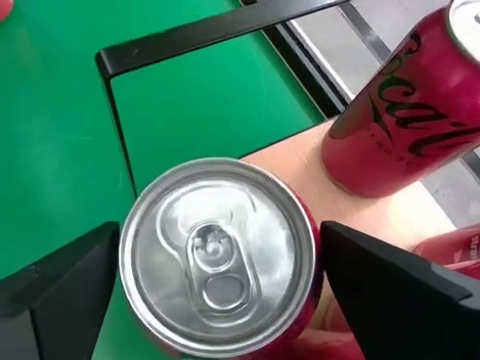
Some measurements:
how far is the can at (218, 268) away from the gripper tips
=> Around 19 mm to the can at (218, 268).
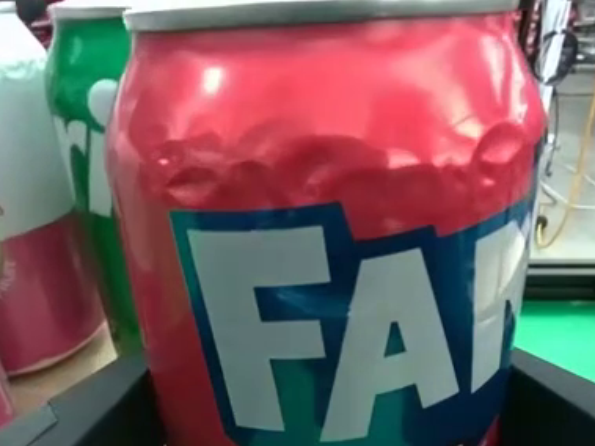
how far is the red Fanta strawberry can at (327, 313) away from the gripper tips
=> Around 49 mm to the red Fanta strawberry can at (327, 313).
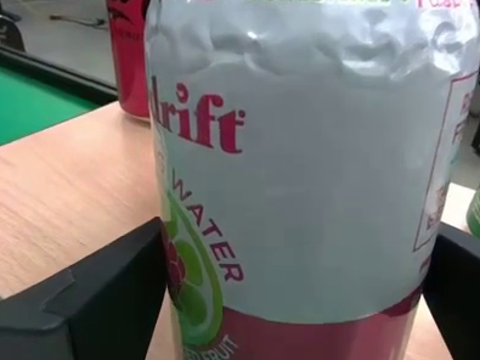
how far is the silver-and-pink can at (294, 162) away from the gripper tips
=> Around 53 mm to the silver-and-pink can at (294, 162).
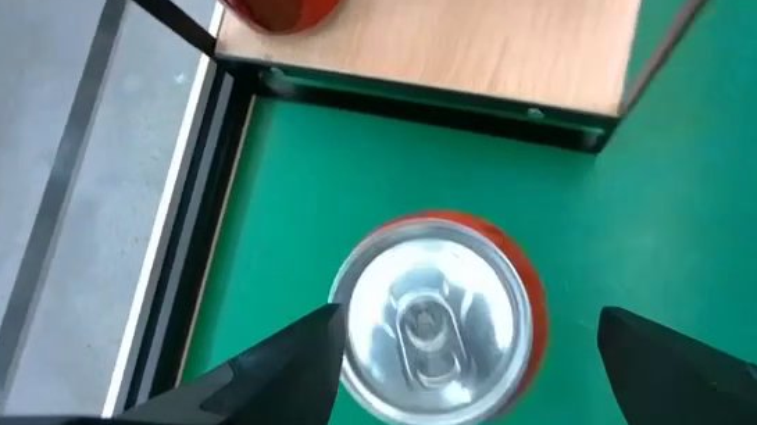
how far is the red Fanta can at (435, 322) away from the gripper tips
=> Around 10 mm to the red Fanta can at (435, 322).
